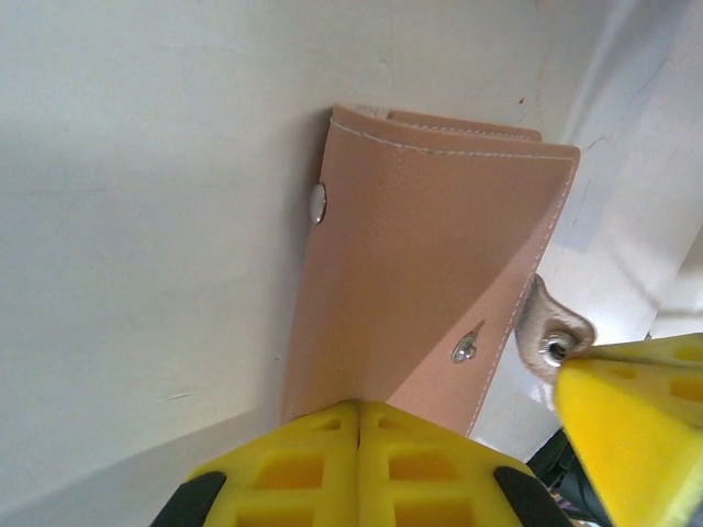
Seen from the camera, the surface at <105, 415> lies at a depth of 6.7 centimeters.
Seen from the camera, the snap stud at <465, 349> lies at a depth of 11.0 centimeters.
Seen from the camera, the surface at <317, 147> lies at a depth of 7.5 centimeters.
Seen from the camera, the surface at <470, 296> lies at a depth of 9.9 centimeters.
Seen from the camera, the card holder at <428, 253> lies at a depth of 8.2 centimeters.
